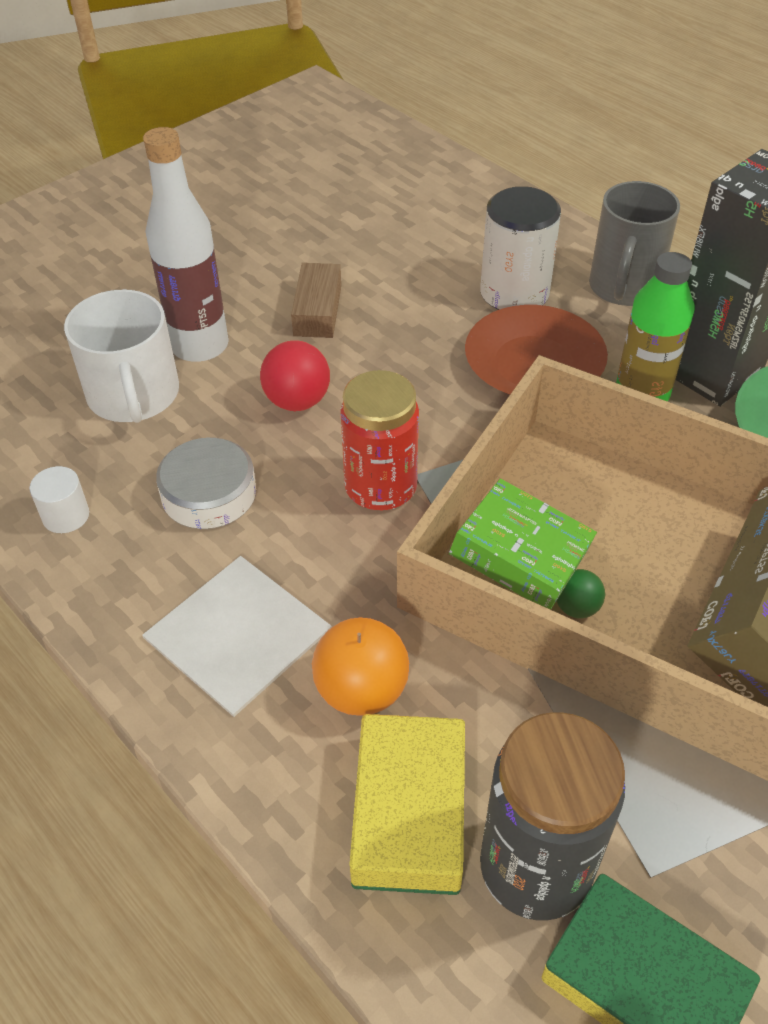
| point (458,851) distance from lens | 0.692 meters |
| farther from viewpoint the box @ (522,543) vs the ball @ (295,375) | The ball |
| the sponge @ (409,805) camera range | 0.713 meters |
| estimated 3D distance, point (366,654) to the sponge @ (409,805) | 0.111 meters |
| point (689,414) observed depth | 0.900 meters |
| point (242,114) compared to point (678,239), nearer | Point (242,114) |
